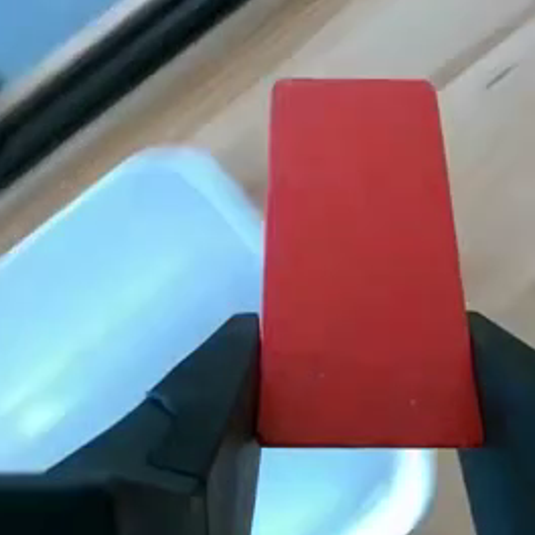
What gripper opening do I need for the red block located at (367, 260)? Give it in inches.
~1.1 inches.
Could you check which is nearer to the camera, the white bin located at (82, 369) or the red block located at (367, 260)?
The red block.
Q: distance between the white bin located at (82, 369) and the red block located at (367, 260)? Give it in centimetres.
~21.5 centimetres.
